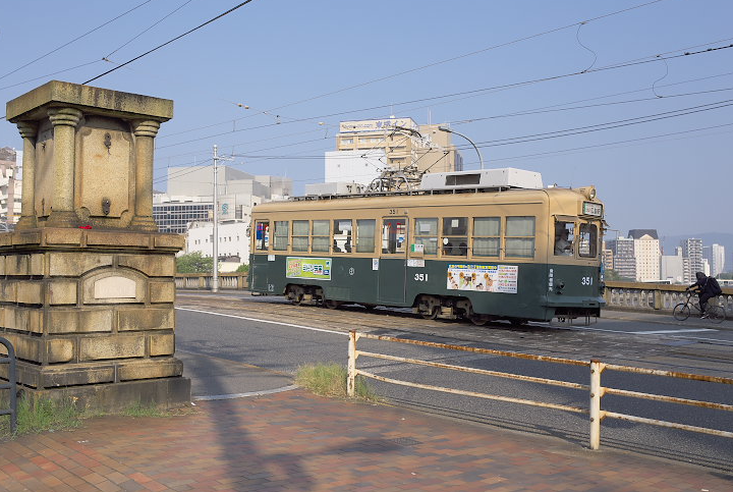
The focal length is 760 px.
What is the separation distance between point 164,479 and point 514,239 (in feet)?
45.8

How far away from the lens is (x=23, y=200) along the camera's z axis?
8582 mm

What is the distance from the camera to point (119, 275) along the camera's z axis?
7.96m

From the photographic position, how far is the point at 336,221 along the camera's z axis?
74.0ft

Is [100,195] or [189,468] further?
[100,195]

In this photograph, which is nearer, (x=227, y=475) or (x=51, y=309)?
(x=227, y=475)

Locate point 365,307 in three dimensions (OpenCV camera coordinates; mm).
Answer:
(-16, 1949, 24371)

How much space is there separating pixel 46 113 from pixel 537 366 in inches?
337

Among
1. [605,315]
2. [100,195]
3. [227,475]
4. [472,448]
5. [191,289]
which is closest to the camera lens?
[227,475]

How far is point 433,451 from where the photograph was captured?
6.71m

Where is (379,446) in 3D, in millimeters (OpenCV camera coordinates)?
(114, 1787, 6805)

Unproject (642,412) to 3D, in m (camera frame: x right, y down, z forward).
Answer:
(3.36, 2.02, 9.27)

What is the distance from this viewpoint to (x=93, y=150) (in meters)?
8.13

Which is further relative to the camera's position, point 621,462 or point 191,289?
point 191,289

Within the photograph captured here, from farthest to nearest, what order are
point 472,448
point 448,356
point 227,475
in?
point 448,356
point 472,448
point 227,475

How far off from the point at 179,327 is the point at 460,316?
722 cm

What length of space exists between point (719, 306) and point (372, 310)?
425 inches

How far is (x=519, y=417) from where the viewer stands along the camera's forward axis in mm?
8924

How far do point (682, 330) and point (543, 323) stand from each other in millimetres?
3645

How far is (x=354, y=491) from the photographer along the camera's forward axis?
543 centimetres

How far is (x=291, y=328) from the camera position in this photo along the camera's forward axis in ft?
59.0

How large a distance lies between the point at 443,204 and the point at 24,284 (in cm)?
1323

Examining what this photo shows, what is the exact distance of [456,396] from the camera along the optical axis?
10.2 metres
